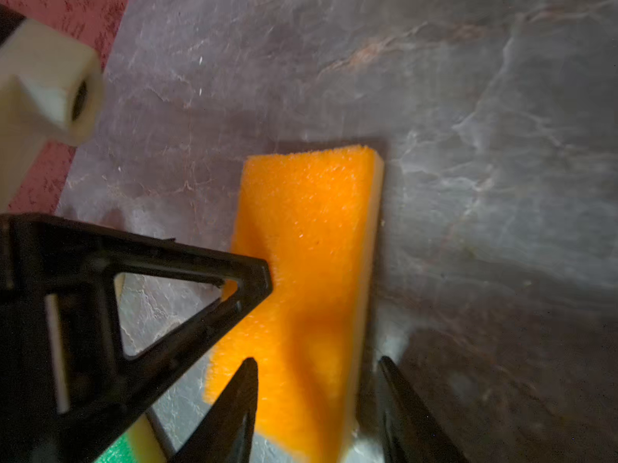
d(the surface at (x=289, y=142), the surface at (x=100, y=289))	110 mm
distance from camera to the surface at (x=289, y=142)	151 mm
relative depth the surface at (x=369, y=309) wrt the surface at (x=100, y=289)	35 mm
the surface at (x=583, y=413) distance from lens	75 mm
